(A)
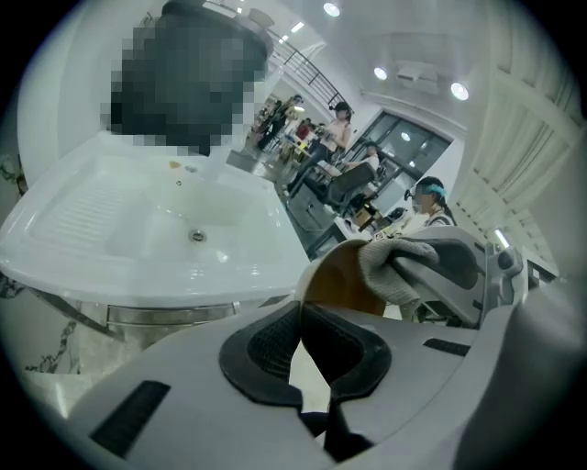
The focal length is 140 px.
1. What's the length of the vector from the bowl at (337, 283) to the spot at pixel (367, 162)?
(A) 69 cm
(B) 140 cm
B
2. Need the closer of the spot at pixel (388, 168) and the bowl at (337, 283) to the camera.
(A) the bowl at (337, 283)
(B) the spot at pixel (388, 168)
A
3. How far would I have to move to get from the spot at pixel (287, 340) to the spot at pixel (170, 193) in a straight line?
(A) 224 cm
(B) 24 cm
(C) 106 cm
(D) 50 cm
D
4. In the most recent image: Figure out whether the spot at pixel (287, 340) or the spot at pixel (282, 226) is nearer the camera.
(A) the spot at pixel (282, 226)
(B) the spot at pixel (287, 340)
B
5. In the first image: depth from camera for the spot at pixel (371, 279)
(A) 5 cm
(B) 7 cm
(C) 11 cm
C
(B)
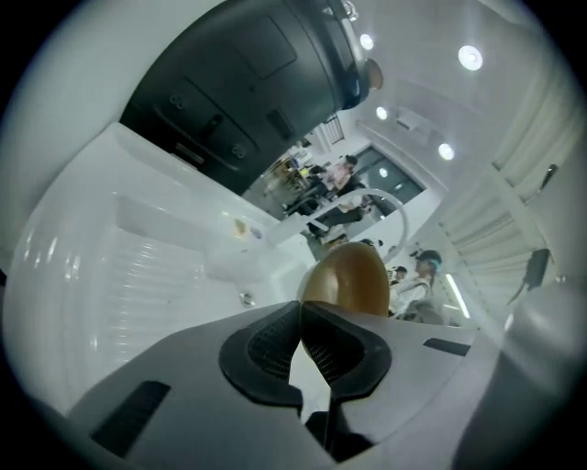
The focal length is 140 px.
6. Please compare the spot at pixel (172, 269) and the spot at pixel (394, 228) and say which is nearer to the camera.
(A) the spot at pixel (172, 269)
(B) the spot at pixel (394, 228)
A
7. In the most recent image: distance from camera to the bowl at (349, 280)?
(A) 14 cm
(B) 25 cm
A
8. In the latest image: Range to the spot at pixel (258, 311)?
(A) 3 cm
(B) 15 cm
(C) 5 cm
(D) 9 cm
D
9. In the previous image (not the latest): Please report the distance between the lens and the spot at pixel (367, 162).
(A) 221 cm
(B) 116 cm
B
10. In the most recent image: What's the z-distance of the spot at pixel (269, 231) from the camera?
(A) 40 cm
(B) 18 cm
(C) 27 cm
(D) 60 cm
A
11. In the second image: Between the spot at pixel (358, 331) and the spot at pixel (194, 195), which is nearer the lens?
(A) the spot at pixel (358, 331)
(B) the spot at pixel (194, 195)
A
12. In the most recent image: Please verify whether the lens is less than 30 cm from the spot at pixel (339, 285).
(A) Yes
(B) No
A
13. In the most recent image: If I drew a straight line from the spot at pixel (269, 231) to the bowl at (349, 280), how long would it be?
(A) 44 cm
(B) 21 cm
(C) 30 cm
C
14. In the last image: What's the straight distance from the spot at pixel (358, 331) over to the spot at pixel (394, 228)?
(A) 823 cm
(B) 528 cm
B
